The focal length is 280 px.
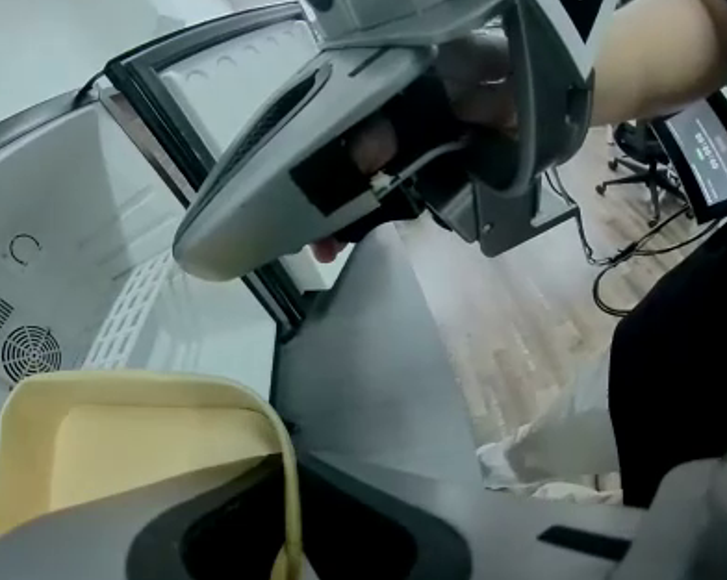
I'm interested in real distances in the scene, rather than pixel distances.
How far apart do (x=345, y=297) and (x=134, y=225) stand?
0.39 meters

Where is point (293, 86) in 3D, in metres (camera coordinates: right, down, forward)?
(-0.024, -0.089, 0.106)

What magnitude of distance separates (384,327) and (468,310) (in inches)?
39.94

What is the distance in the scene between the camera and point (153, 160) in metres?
0.25

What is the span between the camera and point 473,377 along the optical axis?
1154 mm

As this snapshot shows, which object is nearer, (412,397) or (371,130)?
(371,130)

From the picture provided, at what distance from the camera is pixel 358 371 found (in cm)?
43.5

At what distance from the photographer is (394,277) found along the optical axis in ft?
1.84

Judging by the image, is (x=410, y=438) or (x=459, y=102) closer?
(x=459, y=102)

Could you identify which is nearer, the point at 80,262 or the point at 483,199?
the point at 483,199

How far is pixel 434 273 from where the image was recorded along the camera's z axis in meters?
1.59

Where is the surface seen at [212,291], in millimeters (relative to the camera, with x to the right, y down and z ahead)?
(-231, -1, 390)

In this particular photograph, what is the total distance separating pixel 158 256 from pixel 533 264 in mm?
1656

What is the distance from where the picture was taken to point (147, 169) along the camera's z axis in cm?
24.8

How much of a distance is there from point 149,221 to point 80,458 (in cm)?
30.3

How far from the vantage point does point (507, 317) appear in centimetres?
130.1

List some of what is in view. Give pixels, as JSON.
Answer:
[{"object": "container", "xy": [123, 458]}]

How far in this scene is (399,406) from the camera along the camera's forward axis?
0.38 m
